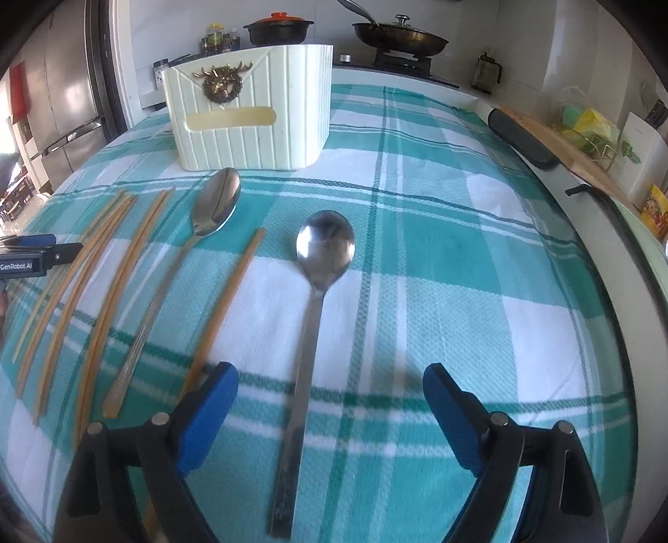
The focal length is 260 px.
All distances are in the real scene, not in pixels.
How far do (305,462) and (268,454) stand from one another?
0.017 metres

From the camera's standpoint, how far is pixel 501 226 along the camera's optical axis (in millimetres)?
205

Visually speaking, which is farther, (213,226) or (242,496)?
(213,226)

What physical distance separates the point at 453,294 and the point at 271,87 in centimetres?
21.1

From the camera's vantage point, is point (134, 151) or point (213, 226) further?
point (134, 151)

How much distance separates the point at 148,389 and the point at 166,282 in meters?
0.072

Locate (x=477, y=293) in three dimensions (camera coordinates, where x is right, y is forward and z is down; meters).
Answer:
(0.096, 0.155, 0.013)

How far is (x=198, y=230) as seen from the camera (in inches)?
6.86

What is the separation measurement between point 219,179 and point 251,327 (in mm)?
126

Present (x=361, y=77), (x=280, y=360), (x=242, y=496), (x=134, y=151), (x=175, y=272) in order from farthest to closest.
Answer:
(x=361, y=77), (x=134, y=151), (x=175, y=272), (x=280, y=360), (x=242, y=496)

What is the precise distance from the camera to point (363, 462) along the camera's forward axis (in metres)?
0.091

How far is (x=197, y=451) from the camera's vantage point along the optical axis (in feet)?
0.195

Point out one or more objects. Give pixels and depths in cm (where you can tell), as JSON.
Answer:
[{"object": "chopstick group", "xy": [120, 285], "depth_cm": 13.9}, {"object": "single chopstick", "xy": [232, 294], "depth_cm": 14.4}, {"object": "round-bowled spoon", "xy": [326, 247], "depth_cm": 14.9}, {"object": "cream ribbed holder", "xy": [248, 111], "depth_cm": 19.2}, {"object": "pot", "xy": [279, 29]}, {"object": "fridge", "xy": [58, 103]}]

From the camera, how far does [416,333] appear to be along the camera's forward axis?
13.5 cm

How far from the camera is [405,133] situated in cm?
32.9

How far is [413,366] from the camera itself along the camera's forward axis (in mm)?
122

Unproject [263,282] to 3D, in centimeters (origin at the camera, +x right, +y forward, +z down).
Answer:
(-4.2, 15.2, 0.6)

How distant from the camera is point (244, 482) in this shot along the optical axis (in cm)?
8.1
